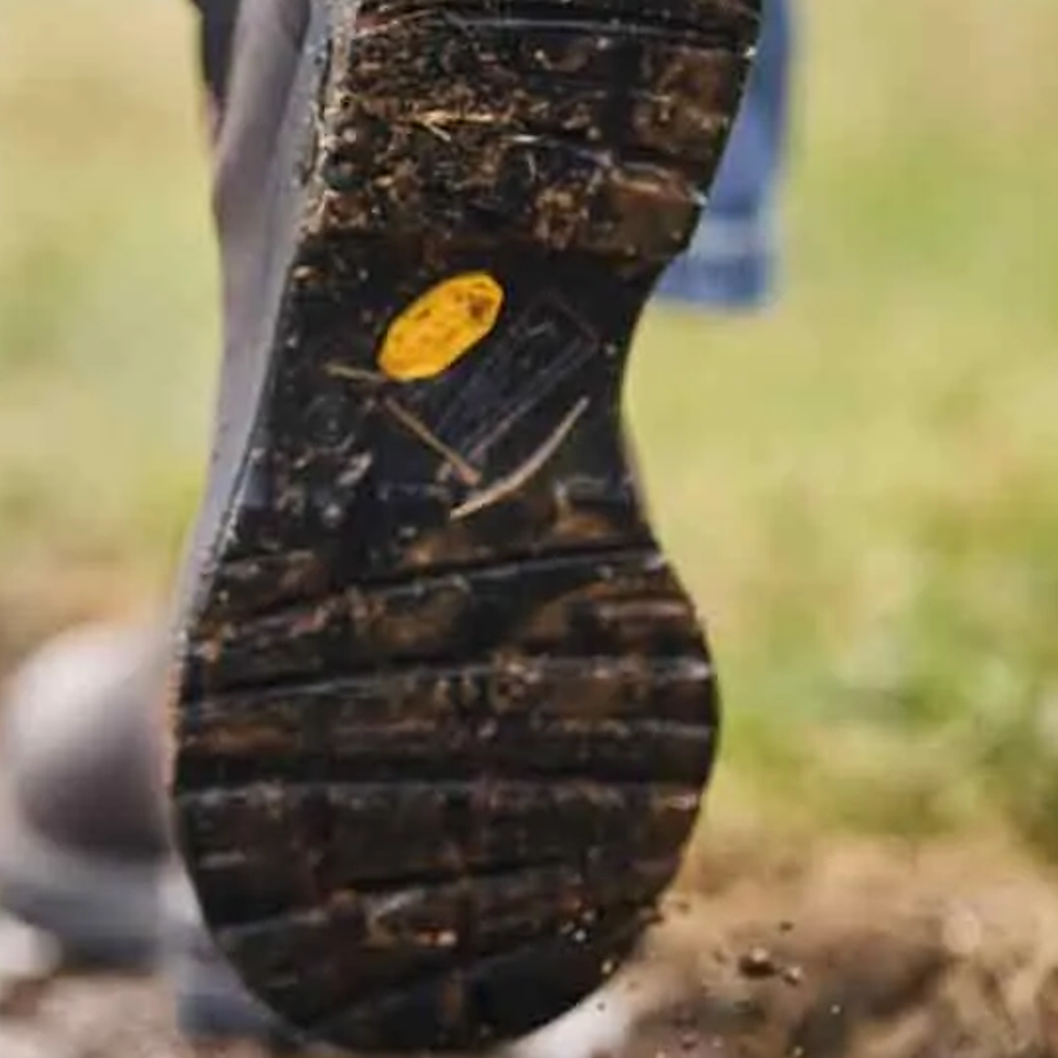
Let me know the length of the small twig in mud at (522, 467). Roughly 3.5 centimetres.
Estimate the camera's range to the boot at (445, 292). Roughly 98.9 centimetres.
